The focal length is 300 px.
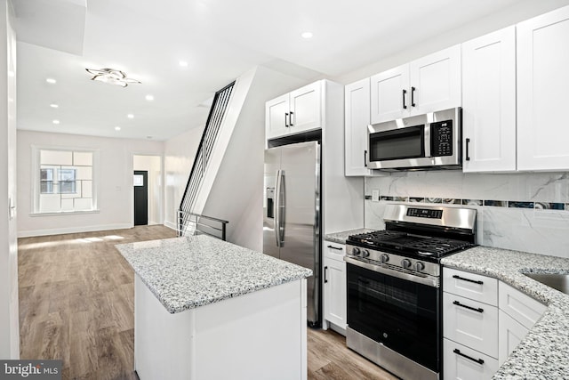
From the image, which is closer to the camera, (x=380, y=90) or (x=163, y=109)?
(x=380, y=90)

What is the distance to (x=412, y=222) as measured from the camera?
263cm

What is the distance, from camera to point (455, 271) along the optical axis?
1.83 meters

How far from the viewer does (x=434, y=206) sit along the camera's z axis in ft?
8.30

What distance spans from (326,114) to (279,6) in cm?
98

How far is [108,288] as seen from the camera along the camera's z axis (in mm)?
3908

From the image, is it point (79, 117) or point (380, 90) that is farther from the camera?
point (79, 117)

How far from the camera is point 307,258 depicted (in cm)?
286

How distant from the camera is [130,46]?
310 centimetres

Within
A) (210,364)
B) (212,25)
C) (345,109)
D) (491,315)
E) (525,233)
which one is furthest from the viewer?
(345,109)

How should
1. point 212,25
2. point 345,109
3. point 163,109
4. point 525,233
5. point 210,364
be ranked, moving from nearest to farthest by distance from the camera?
point 210,364, point 525,233, point 212,25, point 345,109, point 163,109

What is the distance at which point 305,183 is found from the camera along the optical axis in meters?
2.88

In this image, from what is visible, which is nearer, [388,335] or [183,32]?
[388,335]

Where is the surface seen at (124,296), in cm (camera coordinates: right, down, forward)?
(-194, 130, 363)

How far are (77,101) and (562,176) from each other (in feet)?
21.0

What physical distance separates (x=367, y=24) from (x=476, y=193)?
1624 mm

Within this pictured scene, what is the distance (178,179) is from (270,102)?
18.7 feet

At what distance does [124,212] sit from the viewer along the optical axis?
8883 millimetres

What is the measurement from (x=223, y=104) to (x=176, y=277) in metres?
3.47

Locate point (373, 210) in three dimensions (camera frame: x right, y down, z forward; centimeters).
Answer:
(92, 21, 307)

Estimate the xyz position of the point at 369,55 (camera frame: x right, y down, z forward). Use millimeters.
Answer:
(864, -1366, 3035)

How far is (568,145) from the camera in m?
1.67

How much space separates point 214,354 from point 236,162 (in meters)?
3.45
